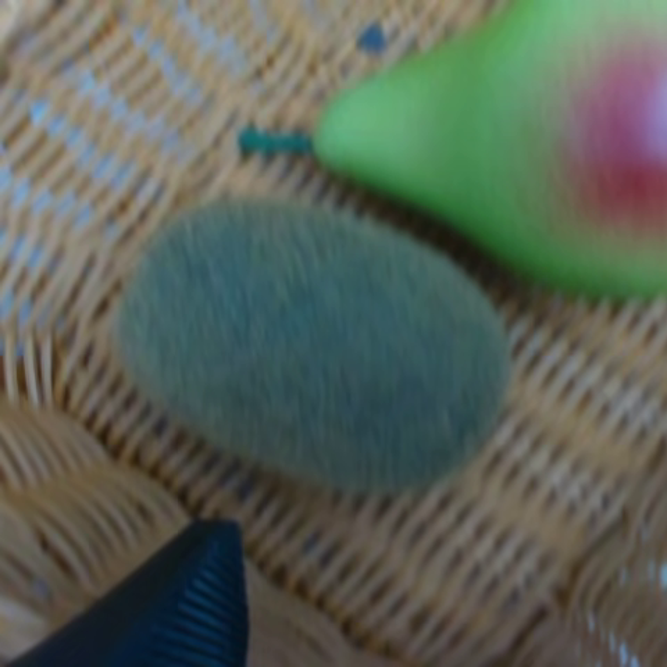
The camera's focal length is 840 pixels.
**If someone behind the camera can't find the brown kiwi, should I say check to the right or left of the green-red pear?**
Left.

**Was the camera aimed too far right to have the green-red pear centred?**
No.

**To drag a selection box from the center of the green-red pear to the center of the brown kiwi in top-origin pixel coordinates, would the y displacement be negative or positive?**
Positive.

